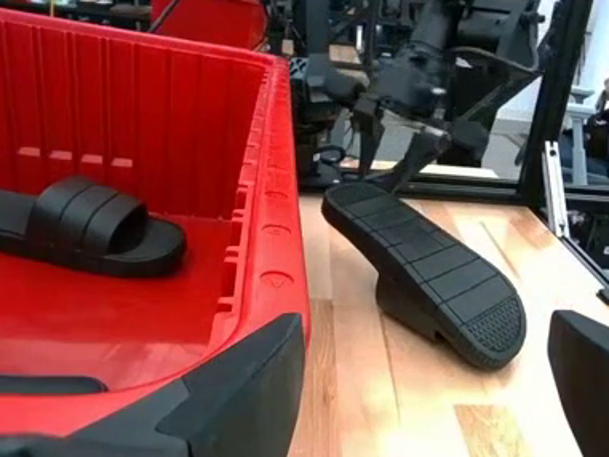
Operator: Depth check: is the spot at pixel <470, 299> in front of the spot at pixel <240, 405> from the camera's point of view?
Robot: No
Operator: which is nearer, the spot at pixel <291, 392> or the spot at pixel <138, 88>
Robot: Should be the spot at pixel <291, 392>.
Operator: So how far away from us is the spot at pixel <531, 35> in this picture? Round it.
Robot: The depth is 47 centimetres.
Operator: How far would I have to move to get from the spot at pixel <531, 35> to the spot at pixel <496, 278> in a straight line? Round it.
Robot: Best guess: 23 centimetres.
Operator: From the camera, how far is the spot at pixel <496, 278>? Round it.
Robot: I'd estimate 47 centimetres.
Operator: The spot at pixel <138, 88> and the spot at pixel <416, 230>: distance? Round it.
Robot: approx 30 centimetres
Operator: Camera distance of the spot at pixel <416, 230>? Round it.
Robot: Its depth is about 50 centimetres.
